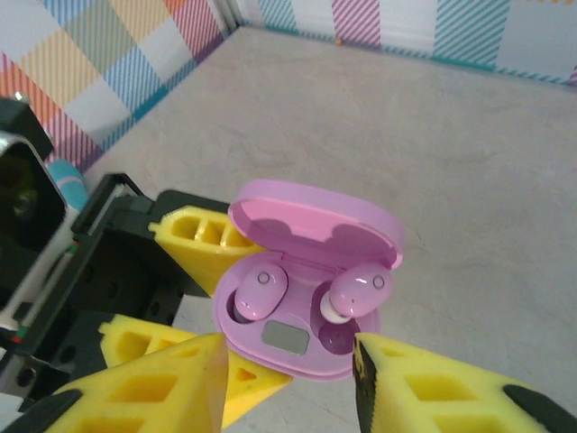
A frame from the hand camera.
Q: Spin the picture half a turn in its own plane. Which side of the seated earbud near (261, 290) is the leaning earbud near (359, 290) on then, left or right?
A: left
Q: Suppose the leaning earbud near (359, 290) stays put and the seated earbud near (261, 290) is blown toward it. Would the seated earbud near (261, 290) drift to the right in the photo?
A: yes
